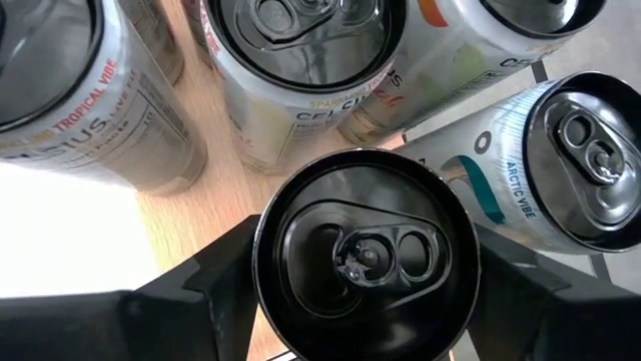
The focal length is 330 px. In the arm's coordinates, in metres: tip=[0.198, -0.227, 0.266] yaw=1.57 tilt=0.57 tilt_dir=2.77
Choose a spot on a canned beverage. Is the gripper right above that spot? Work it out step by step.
Canned beverage: at (366, 255)
Where the gripper would land: (350, 235)
Offset right in the image ≈ -0.005 m (measured parallel to the ground, though from here the point appears right of the landing spot)
Offset up in the image ≈ -0.004 m
Image right, in the arm's axes = (cos(yaw), sin(yaw)) = (cos(1.57), sin(1.57)) = (0.001, 1.000)
Image up, in the arm's axes = (-sin(yaw), cos(yaw)) = (-1.000, 0.001)
Move = offset right × image right + offset up × image up = -0.005 × (0.001, 1.000) + (-0.004) × (-1.000, 0.001) = (0.004, -0.005) m
Target = tip + move = (0.198, -0.227) + (0.004, -0.005) = (0.202, -0.232) m
Length of the move = √(0.004² + (-0.005)²) = 0.006 m
Lined up (within 0.02 m)? 0.006 < 0.02, so yes
